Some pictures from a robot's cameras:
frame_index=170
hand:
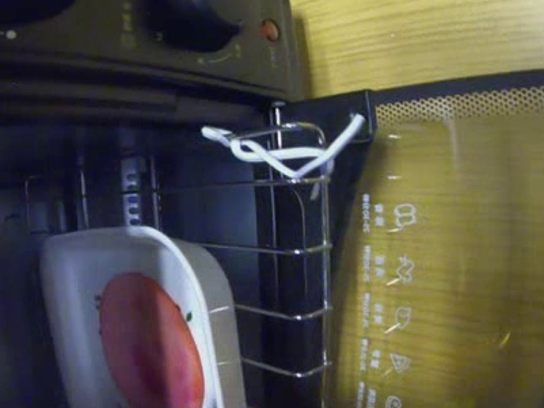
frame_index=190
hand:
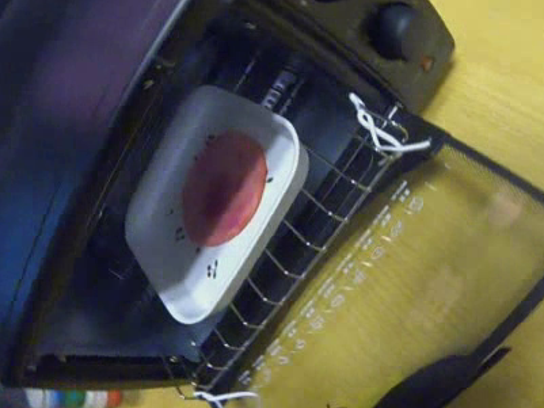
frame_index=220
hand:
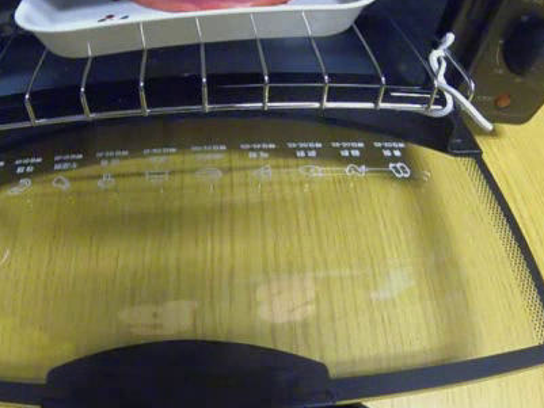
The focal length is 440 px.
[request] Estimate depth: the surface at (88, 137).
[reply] It's 8.7 inches away.
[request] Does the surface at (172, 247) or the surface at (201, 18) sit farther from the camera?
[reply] It would be the surface at (172, 247).
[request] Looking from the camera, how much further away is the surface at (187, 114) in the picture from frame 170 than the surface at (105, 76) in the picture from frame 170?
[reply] About 1.2 inches.
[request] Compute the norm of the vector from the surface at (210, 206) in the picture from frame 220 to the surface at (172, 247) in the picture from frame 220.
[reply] Roughly 1.1 inches.
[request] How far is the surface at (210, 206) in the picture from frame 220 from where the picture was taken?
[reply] It's about 7.9 inches away.
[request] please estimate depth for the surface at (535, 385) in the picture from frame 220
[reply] It's about 6.4 inches away.
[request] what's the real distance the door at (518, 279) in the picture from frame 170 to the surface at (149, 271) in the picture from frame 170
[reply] About 5.7 inches.
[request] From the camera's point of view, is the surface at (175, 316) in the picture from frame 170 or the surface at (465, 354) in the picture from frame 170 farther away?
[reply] The surface at (465, 354) in the picture from frame 170 is the more distant one.
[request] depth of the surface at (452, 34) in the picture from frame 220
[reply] 6.8 inches from the camera.
